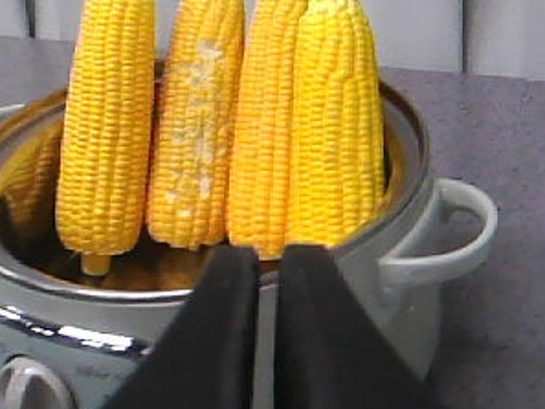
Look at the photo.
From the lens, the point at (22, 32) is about 38.8 inches away.
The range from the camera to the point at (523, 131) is 28.1 inches.
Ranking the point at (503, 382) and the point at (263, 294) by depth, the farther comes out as the point at (503, 382).
